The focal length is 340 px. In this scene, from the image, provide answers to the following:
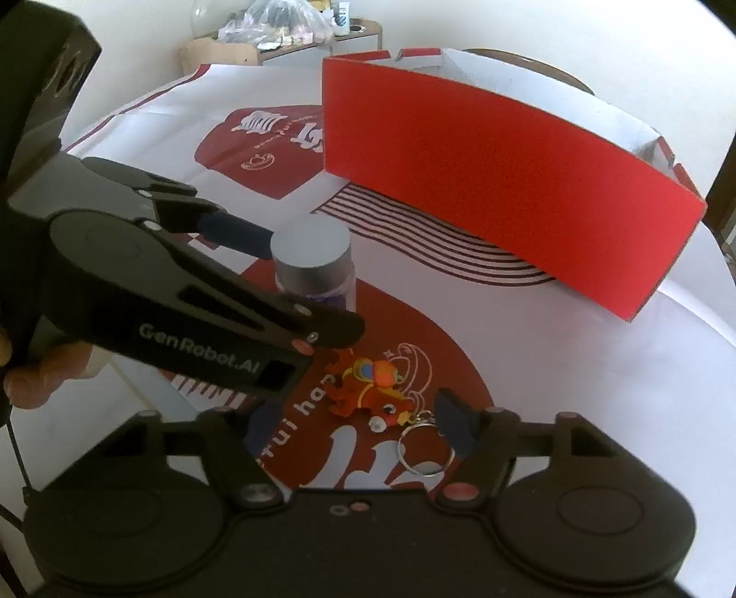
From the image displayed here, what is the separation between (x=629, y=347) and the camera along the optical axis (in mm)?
193

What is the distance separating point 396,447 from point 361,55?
0.976ft

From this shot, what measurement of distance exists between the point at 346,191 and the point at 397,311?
0.137 metres

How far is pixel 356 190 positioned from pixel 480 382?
0.650 feet

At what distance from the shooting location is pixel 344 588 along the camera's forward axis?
3.6 cm

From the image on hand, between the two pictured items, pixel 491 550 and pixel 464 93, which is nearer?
pixel 491 550

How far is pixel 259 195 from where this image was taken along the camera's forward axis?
29.1 cm

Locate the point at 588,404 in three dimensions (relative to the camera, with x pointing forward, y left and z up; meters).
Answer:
(0.172, -0.141, -0.056)

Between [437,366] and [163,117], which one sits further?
[163,117]

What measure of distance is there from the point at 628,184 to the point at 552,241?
2.69 inches

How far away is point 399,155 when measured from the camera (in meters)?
0.228

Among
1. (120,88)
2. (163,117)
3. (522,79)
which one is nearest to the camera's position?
(522,79)

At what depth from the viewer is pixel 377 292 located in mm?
224

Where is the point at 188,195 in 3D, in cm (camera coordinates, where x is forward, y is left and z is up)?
(15.8, 9.1, 6.3)

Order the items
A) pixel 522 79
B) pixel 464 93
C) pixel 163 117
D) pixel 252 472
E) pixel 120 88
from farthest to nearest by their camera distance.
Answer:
pixel 120 88 → pixel 163 117 → pixel 522 79 → pixel 464 93 → pixel 252 472

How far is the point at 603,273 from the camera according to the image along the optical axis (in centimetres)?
18.3

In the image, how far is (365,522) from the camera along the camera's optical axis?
0.050 metres

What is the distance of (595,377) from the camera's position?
0.598 ft

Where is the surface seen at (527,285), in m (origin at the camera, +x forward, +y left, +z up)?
(0.227, -0.122, 0.021)

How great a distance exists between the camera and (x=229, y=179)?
0.307 meters

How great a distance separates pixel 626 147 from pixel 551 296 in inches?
8.99

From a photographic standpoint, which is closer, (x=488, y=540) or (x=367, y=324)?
(x=488, y=540)

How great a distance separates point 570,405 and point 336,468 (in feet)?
0.461
